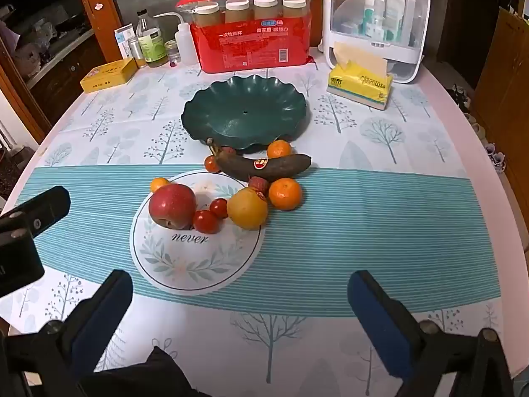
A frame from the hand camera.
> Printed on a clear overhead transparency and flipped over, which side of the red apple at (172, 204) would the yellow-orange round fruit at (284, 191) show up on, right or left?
Left
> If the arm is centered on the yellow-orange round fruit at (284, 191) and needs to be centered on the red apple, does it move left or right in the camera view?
Left
